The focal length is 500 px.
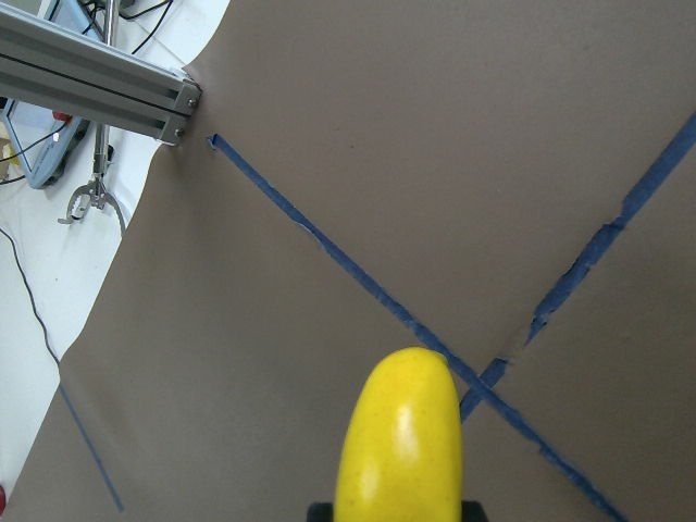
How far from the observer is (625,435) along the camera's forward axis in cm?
27.1

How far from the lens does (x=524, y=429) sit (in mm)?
302

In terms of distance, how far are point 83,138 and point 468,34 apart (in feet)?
2.398

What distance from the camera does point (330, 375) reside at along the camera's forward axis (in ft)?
1.280

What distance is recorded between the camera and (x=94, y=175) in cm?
77.8

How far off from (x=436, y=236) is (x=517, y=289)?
0.065 meters

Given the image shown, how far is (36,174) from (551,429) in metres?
0.923

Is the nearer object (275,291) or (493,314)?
(493,314)

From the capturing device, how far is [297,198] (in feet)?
1.370

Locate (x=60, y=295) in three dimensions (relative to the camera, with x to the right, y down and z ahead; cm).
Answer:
(-49.9, 6.2, 86.6)

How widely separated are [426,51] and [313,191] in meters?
0.135

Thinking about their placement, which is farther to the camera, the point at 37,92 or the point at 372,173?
the point at 37,92

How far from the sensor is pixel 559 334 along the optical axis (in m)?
0.293

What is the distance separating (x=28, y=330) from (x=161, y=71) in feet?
2.348

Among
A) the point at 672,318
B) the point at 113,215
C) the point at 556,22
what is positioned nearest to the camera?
the point at 672,318

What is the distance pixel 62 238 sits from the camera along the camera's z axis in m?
0.868

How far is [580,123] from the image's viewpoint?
0.291 meters

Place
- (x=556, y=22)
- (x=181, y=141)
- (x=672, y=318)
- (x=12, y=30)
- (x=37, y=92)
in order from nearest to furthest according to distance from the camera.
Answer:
(x=672, y=318), (x=556, y=22), (x=12, y=30), (x=37, y=92), (x=181, y=141)

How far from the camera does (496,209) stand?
318 millimetres

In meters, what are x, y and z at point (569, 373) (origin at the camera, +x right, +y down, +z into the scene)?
(0.127, 0.066, 0.289)

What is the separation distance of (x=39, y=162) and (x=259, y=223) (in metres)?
0.646

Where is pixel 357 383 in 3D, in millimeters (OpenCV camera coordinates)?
(6, 92, 375)

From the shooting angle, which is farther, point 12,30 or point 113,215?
point 113,215
